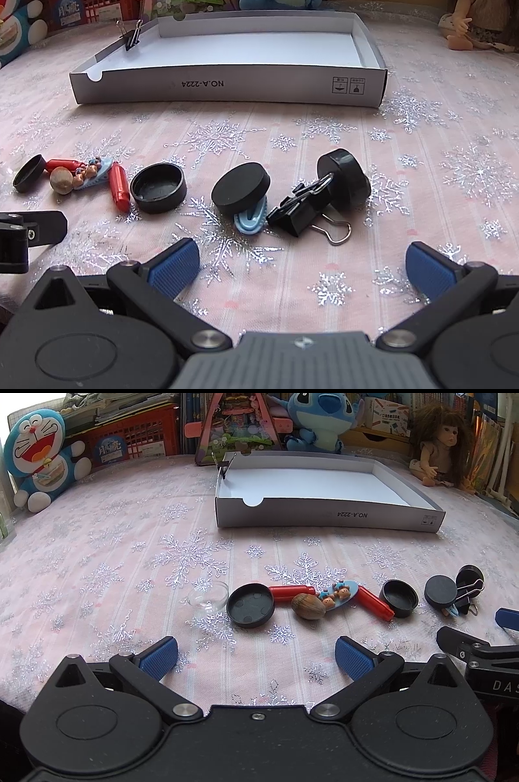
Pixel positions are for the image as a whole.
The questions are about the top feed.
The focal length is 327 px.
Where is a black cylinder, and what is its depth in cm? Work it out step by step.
Position in the image: (342, 172)
Edges: (331, 152), (357, 208)
Size in the image = √((357 − 331)² + (208 − 152)²) = 62 px
Actual size ≈ 3.3 cm
Distance = focal length × actual size ÷ size in the image = 327 × 3.3 ÷ 62 = 17.4 cm
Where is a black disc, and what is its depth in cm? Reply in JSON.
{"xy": [241, 192], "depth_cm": 16.4}
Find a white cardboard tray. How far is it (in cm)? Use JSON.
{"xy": [230, 90], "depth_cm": 26.4}
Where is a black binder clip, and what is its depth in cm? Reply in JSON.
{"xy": [297, 210], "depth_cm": 16.2}
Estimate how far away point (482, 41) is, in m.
0.457
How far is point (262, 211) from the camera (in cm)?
16.8
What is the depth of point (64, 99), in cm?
28.7
